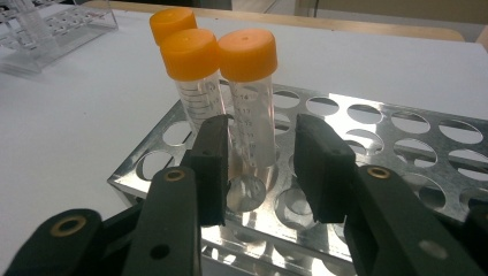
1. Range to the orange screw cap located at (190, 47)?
8.5 centimetres
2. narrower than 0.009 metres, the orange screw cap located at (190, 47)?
nope
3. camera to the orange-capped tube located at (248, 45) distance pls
8.3 centimetres
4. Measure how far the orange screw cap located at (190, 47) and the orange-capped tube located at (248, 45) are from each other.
2.0 centimetres
